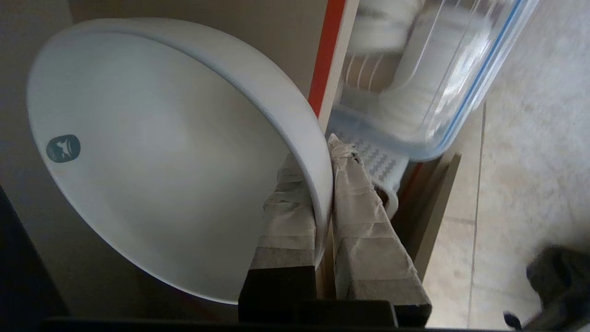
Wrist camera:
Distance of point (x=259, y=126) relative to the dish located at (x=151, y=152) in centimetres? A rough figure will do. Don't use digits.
six centimetres

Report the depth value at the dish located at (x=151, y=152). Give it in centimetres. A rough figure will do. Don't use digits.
fifteen centimetres

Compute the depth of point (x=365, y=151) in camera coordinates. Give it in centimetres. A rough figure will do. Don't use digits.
fifty centimetres

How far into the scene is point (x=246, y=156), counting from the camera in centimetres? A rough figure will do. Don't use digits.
fifteen centimetres

